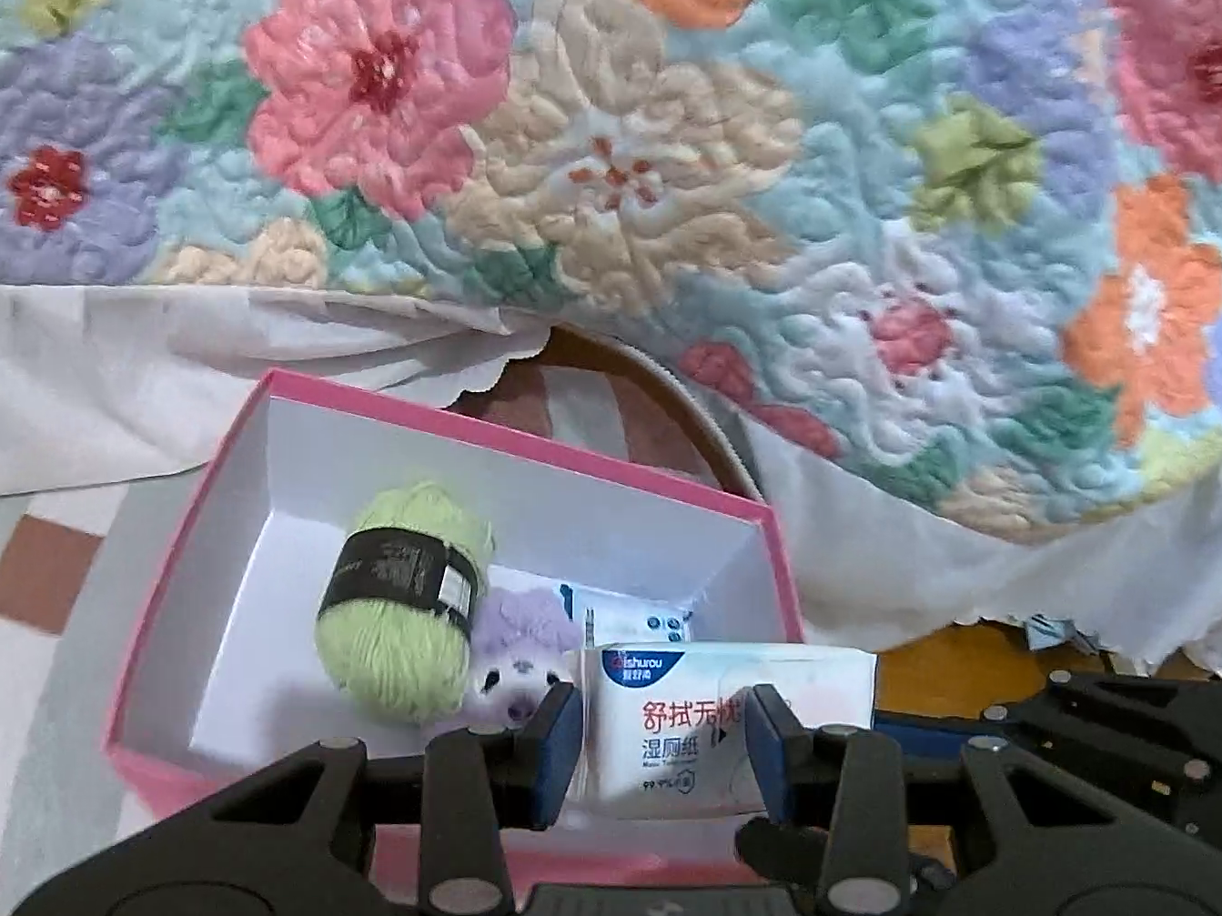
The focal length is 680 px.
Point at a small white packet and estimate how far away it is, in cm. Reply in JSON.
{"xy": [665, 709], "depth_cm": 15.0}
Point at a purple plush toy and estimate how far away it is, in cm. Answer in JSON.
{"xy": [524, 634], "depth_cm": 34.5}
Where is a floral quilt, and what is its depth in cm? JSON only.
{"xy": [1029, 253], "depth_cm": 25.4}
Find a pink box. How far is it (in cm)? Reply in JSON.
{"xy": [226, 688], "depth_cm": 28.4}
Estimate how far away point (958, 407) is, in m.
0.33
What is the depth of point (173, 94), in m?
0.21
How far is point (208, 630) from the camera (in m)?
0.27
